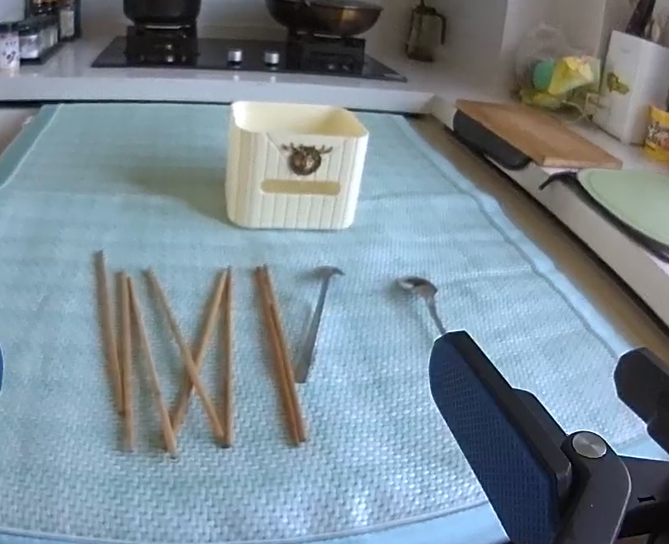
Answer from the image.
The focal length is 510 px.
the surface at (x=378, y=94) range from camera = 109.2 cm
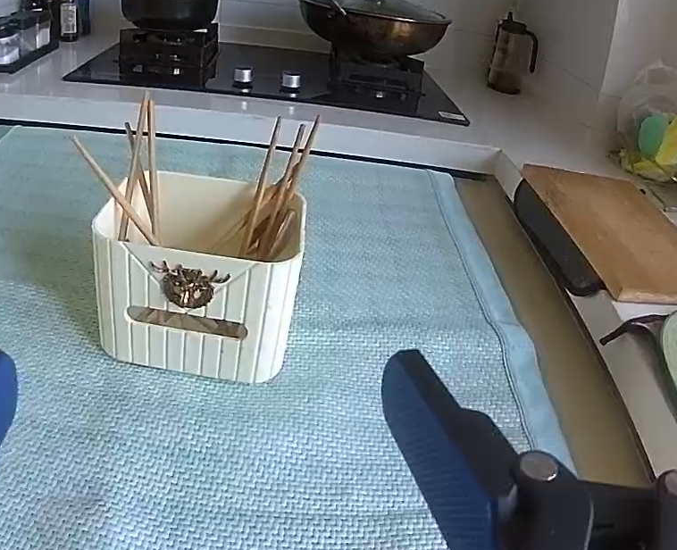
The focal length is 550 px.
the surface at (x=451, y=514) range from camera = 9.3 cm
